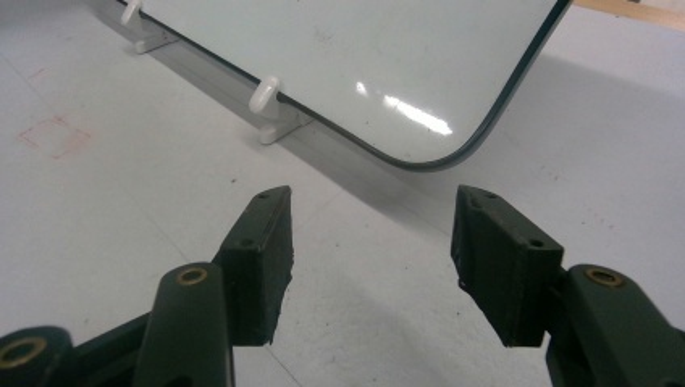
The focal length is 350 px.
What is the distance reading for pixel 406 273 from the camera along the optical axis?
15.9 cm

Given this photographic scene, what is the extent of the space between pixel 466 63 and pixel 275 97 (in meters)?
0.100

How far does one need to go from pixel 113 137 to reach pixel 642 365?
0.867 ft

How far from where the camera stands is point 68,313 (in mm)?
151

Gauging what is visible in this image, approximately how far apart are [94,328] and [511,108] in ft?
0.845

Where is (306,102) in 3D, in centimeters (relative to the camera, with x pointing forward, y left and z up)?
(18.7, 1.9, 4.8)

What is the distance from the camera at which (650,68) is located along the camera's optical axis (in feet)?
0.838

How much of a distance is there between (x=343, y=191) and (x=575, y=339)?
137 mm

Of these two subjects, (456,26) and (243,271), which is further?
(456,26)

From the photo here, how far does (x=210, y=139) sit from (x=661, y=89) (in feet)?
0.995

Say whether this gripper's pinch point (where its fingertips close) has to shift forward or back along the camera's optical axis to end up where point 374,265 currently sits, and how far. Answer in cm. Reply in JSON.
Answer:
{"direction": "forward", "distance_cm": 5.0}

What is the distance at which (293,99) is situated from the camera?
19.1 cm

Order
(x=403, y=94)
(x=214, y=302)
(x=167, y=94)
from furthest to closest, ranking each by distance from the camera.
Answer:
(x=167, y=94) > (x=403, y=94) > (x=214, y=302)

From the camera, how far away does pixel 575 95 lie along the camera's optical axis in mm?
237

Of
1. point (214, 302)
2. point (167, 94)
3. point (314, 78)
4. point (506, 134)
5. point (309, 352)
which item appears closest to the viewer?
point (214, 302)

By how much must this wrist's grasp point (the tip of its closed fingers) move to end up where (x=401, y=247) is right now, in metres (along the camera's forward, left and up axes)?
(0.055, -0.019, -0.019)

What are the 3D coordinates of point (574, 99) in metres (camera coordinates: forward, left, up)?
(0.235, -0.157, 0.064)

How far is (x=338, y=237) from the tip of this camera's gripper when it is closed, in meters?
0.062

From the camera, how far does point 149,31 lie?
287 mm

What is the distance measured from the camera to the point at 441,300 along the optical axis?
150mm

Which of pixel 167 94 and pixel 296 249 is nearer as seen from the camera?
pixel 296 249

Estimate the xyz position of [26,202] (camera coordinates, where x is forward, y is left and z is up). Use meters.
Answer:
(0.192, 0.174, -0.005)

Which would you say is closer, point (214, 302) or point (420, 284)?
point (214, 302)

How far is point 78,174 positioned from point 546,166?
0.886ft

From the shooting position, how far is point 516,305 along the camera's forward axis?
2.86 inches

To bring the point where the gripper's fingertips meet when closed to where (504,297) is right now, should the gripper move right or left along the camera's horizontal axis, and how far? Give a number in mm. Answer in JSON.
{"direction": "right", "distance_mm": 26}

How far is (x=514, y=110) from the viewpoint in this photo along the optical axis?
0.752 feet
